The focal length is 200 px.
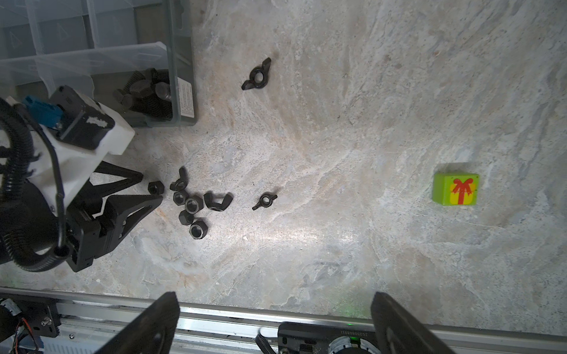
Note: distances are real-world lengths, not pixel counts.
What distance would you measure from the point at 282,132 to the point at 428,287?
0.818 feet

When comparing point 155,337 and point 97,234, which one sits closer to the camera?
point 155,337

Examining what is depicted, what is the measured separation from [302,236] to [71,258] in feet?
0.803

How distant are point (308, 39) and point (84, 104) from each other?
0.213 meters

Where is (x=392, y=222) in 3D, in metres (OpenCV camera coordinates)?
(0.138, 0.040, 0.233)

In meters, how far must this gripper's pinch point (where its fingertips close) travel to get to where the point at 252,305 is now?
0.228

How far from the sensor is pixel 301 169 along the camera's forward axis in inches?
9.53

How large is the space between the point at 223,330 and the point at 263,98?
1.050 feet

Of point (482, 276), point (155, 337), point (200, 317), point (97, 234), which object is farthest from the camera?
point (200, 317)

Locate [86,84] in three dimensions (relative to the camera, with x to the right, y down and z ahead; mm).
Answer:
(-243, -123, 255)

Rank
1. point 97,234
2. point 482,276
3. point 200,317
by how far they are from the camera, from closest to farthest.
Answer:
point 97,234, point 482,276, point 200,317

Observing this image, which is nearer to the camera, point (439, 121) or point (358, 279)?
point (439, 121)

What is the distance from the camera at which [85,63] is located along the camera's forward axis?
223mm

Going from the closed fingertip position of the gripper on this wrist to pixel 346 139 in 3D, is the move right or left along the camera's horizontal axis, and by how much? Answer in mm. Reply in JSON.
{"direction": "right", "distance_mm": 80}

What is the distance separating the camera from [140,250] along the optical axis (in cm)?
31.1

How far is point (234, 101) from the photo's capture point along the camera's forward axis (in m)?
0.242

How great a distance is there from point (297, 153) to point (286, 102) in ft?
0.187

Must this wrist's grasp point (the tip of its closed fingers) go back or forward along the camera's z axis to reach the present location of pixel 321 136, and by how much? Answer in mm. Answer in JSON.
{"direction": "forward", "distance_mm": 135}

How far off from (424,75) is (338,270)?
0.739ft

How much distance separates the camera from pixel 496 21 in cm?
18.4

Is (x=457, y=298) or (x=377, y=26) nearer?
(x=377, y=26)

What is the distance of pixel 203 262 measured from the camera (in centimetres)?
29.4

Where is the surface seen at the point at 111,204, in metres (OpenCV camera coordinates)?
(-0.173, 0.017, 0.209)

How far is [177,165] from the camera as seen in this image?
272 mm

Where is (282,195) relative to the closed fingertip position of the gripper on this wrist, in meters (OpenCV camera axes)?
(0.008, -0.040, 0.157)

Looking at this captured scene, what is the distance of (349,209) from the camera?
9.44 inches

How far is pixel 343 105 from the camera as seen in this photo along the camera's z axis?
0.220 meters
